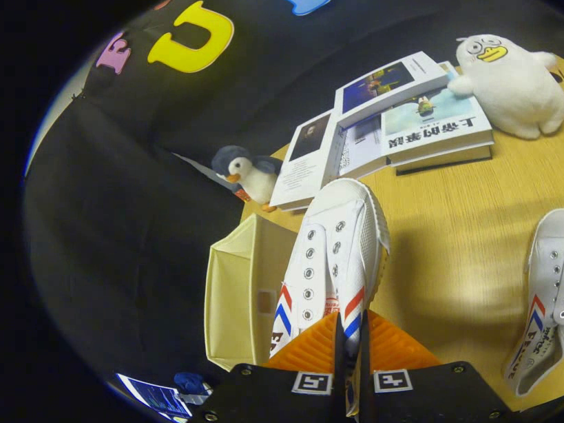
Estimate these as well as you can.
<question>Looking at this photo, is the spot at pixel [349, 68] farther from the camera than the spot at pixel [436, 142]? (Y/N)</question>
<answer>Y</answer>
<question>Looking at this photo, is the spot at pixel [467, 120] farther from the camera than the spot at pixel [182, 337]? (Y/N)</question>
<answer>N</answer>
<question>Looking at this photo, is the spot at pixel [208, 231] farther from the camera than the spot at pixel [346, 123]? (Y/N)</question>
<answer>Y</answer>
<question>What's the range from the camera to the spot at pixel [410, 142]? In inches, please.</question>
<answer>10.8</answer>
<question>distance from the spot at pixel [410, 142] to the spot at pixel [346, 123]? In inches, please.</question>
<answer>6.6</answer>
